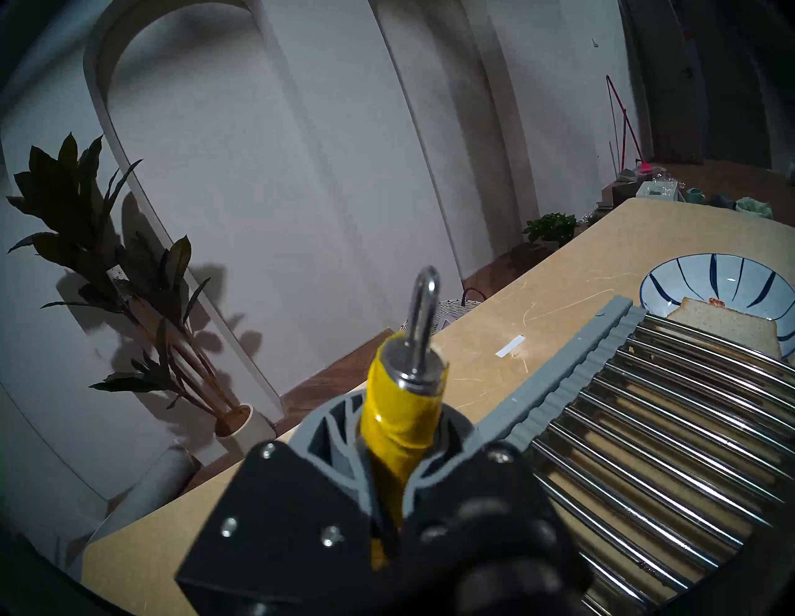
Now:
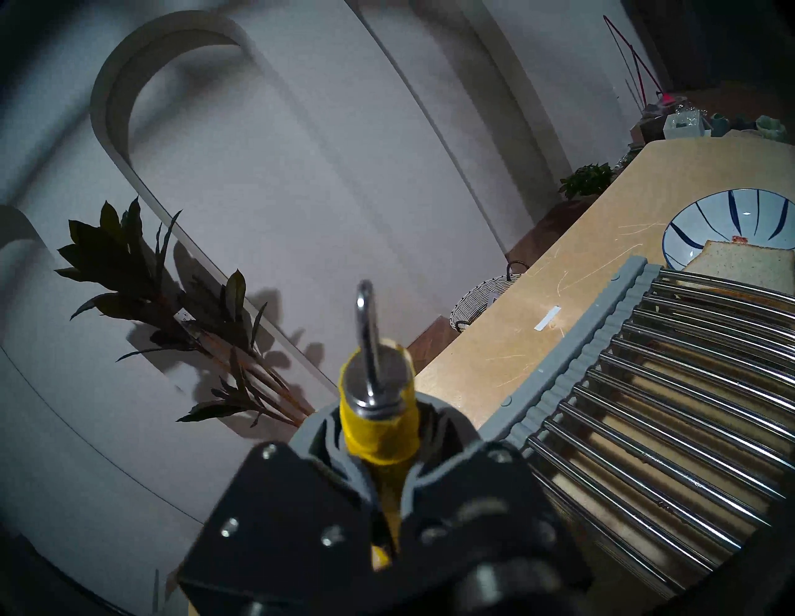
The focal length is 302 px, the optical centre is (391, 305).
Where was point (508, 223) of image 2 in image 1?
[470, 252]
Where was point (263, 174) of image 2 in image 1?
[237, 143]
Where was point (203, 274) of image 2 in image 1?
[148, 232]
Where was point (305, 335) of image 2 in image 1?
[244, 321]
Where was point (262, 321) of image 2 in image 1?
[201, 297]
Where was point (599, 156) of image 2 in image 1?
[568, 207]
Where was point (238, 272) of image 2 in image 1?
[185, 239]
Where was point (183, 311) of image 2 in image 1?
[118, 268]
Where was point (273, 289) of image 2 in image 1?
[220, 266]
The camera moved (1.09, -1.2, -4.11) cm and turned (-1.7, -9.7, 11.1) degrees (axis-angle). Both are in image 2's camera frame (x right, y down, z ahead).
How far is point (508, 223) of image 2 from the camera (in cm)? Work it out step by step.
In image 1: (470, 252)
Lens distortion: small
Corrected for the turn = (470, 252) rotated by (1.7, 9.7, -11.1) degrees = (514, 219)
Disparity in x = 514 - 508 = 6 px, too small to triangulate
Depth by eye ≈ 201.6 cm
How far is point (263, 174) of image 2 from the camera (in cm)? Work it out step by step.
In image 1: (237, 143)
Lens distortion: too large to triangulate
Depth by eye ≈ 143.6 cm
